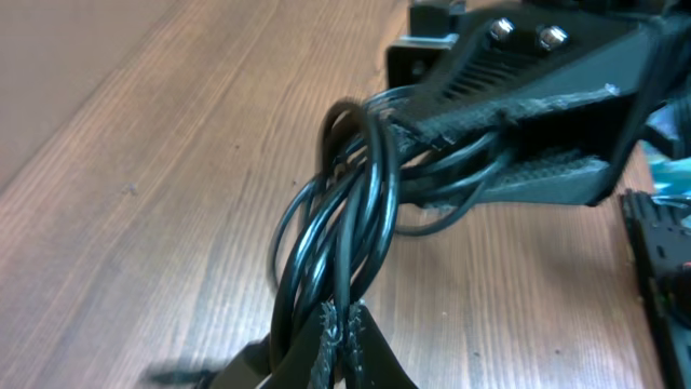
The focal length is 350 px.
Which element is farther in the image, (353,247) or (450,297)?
(450,297)

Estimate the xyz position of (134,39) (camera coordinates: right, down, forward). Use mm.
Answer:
(-336, -245, 549)

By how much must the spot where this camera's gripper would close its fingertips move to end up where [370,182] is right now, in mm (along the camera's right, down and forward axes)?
(8, -37, 7)

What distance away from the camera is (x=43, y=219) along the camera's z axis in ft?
1.27

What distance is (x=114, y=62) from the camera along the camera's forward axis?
52.3cm

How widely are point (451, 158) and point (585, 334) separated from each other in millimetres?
374

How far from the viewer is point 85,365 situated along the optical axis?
31.5 centimetres

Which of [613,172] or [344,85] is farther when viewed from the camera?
[344,85]

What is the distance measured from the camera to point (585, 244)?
0.43 m

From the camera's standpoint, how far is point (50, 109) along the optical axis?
0.44m

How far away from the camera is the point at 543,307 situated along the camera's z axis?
38.2 centimetres

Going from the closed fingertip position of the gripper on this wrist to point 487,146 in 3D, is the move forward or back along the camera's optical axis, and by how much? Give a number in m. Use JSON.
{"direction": "forward", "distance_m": 0.021}

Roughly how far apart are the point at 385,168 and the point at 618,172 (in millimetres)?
101

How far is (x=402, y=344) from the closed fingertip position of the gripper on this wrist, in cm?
28.5

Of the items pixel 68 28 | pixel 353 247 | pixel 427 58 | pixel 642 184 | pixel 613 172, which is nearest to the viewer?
pixel 353 247

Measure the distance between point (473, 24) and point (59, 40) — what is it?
1.683ft

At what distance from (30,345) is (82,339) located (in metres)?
0.04

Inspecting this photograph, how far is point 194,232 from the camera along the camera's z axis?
394mm

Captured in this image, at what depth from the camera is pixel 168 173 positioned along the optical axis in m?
0.43

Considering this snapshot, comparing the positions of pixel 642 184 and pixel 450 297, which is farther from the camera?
pixel 642 184

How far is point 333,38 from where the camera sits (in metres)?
0.61

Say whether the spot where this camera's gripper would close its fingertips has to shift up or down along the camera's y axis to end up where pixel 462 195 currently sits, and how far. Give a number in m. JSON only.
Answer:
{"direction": "up", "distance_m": 0.034}

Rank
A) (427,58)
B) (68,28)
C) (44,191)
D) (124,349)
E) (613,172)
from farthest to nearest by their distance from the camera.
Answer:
(68,28) > (44,191) > (124,349) > (427,58) > (613,172)

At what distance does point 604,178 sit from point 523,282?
300 mm

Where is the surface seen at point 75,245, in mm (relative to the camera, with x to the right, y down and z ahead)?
(-292, 55, 373)

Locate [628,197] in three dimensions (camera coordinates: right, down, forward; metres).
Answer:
(0.372, 0.003, 0.458)

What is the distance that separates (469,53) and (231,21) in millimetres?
595
